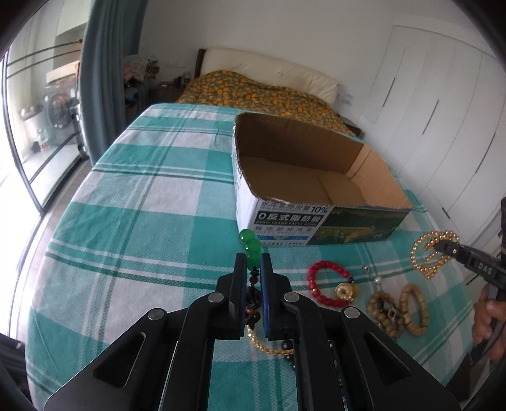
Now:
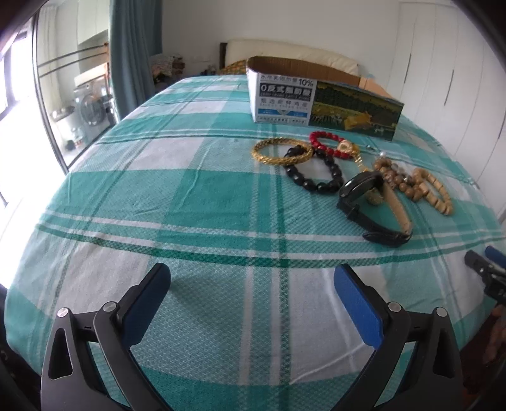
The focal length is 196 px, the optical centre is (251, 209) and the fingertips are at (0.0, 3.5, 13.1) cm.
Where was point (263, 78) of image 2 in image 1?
[265, 206]
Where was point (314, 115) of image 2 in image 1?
[316, 236]
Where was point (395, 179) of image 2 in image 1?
[385, 323]
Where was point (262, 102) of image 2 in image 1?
[257, 230]
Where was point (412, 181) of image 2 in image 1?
[398, 314]
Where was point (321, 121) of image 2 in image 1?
[321, 241]
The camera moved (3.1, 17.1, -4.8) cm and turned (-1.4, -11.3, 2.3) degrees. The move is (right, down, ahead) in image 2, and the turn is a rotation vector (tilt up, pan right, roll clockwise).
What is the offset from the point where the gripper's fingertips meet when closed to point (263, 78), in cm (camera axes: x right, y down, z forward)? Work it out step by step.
In image 1: (265, 206)
Lens distortion: too large to triangulate
Depth ≈ 22.5 cm
Right of the camera ≈ 1.7 cm
Down from the camera ≈ -18.0 cm
Offset = (right, down, depth) − fingertips = (1.7, -18.0, 22.5) − (0.0, 3.5, 13.1) = (1.7, -21.5, 9.4) cm
Between the fingers? no
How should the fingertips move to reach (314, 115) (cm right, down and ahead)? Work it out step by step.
In image 1: (316, 236)
Lens distortion: too large to triangulate
Depth ≈ 26.6 cm
Right of the camera ≈ 9.8 cm
Down from the camera ≈ -14.6 cm
Offset = (right, down, depth) − fingertips = (9.8, -14.6, 26.6) − (0.0, 3.5, 13.1) = (9.8, -18.1, 13.5) cm
Between the fingers? no
